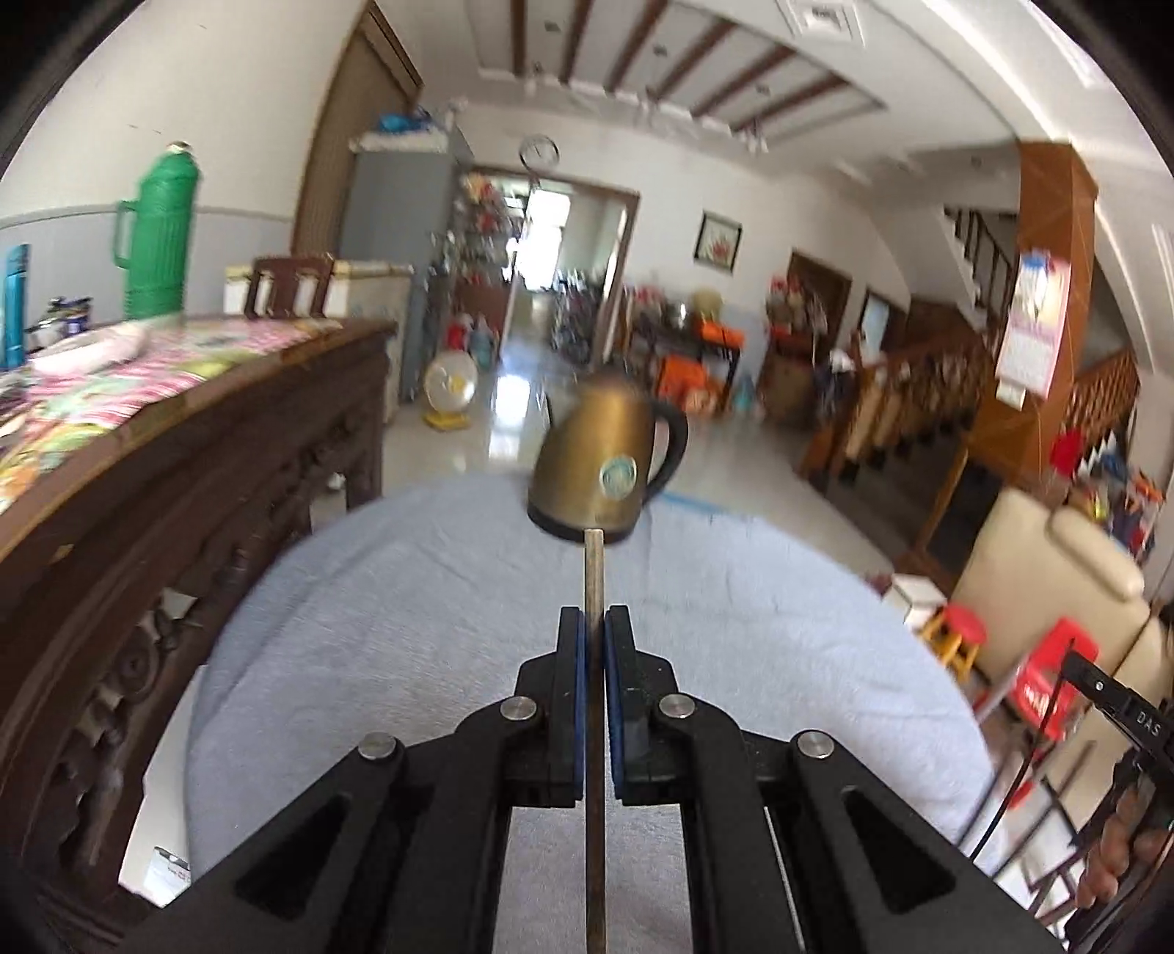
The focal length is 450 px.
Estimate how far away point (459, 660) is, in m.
0.379
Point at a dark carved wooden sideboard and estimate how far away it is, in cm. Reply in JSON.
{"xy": [226, 455], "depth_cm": 31.5}
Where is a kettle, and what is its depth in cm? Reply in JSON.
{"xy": [593, 465], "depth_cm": 56.1}
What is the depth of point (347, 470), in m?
0.726
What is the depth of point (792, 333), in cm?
456.4
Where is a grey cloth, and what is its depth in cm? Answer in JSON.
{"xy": [405, 617], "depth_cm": 40.7}
